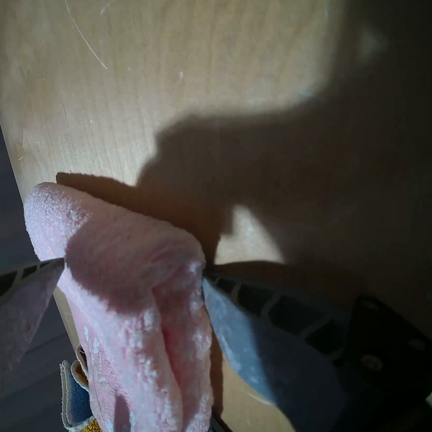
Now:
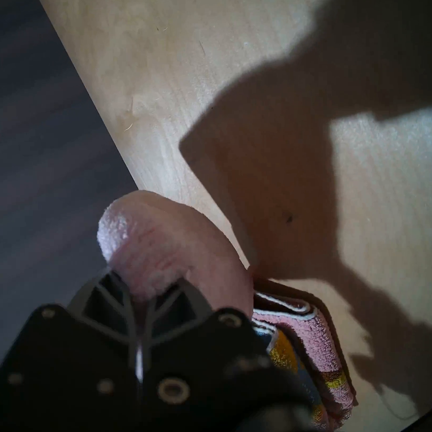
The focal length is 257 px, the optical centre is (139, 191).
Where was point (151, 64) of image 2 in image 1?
[34, 108]
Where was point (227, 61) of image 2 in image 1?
[80, 132]
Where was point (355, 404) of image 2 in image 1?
out of view
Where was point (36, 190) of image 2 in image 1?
out of view
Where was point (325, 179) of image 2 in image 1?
hidden
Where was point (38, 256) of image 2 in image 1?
out of view
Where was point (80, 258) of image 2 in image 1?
out of view
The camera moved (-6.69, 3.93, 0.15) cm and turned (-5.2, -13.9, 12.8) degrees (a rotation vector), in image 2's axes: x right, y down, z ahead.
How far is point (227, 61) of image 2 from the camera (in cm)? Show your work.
Same point in image 1: (80, 132)
Lens distortion: too large to triangulate
Estimated depth: about 16.6 cm
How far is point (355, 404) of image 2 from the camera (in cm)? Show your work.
Same point in image 1: out of view, so can't triangulate
Estimated depth: about 21.0 cm
